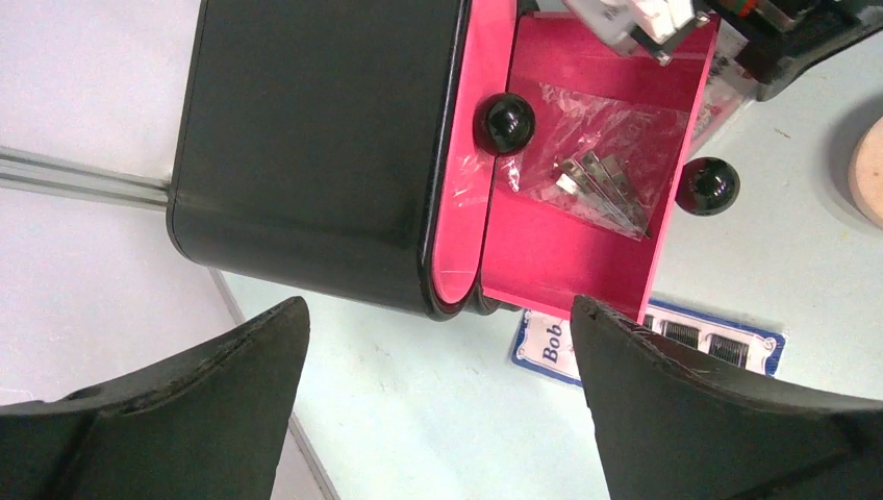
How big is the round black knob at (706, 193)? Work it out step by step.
True size ≈ 2.9 cm
Opposite edges: (700, 215), (717, 158)
Apparent size = √((717 − 700)² + (215 − 158)²) = 59 px
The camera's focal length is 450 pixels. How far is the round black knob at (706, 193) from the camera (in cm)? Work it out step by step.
Distance = focal length × true size / apparent size = 450 × 2.9 / 59 = 22.1 cm
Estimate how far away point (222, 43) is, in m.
0.269
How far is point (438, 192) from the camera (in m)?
0.199
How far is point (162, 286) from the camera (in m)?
0.531
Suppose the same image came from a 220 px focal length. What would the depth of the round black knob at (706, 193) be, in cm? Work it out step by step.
Distance = focal length × true size / apparent size = 220 × 2.9 / 59 = 10.8 cm
